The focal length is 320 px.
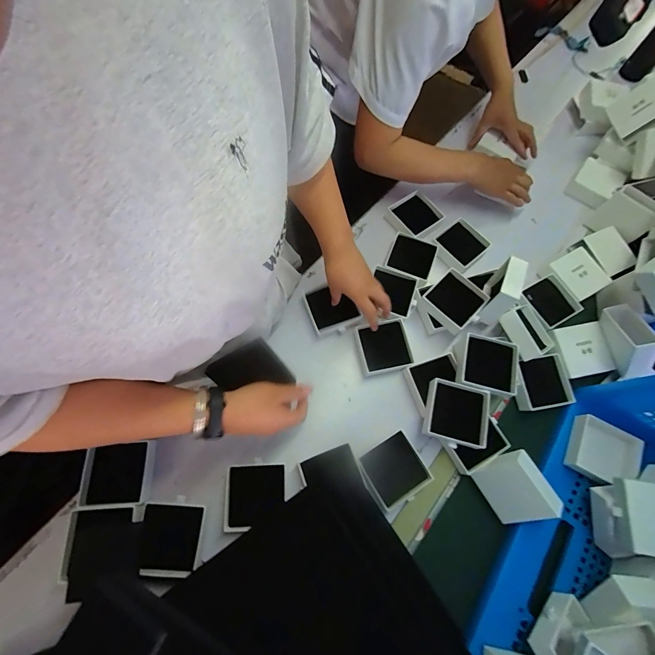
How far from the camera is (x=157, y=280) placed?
0.744 ft

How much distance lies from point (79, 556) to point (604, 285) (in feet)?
3.284

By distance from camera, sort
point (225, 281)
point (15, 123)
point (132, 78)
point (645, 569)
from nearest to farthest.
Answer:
point (15, 123)
point (132, 78)
point (225, 281)
point (645, 569)

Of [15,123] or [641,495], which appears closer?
[15,123]

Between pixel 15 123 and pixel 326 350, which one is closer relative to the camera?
pixel 15 123

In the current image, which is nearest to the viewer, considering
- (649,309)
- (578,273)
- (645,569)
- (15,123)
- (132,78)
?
(15,123)

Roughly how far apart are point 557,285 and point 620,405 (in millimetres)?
248

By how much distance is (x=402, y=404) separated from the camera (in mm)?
555

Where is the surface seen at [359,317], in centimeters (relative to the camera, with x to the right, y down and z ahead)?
(5.7, -1.8, 57.5)

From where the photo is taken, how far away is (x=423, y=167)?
1.950 ft

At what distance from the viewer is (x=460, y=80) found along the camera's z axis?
120.3cm

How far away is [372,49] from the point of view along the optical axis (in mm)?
479

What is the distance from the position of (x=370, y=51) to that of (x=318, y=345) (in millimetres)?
475

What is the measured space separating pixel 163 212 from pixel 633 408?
2.283 ft

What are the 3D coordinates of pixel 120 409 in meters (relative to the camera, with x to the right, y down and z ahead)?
(-0.212, 0.084, 0.326)

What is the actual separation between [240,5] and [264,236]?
14.1cm

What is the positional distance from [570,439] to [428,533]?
294 millimetres

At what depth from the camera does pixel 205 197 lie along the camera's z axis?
228 mm

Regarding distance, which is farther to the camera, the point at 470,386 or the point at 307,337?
the point at 307,337

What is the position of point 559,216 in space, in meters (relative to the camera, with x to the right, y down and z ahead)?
(0.565, -0.271, 0.774)

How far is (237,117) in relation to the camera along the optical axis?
222 mm

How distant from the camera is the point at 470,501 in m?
0.533

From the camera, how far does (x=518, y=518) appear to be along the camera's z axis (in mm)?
472
